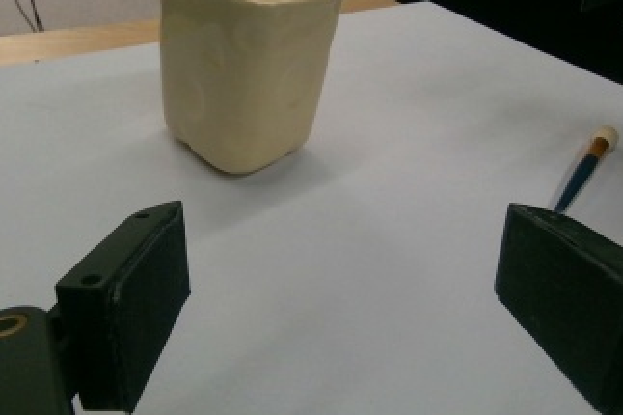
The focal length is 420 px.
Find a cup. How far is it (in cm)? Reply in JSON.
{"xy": [245, 76], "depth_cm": 21.8}
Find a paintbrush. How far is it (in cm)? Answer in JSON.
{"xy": [583, 174], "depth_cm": 35.1}
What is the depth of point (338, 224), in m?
0.26
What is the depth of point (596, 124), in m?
0.44
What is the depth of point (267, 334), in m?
0.20
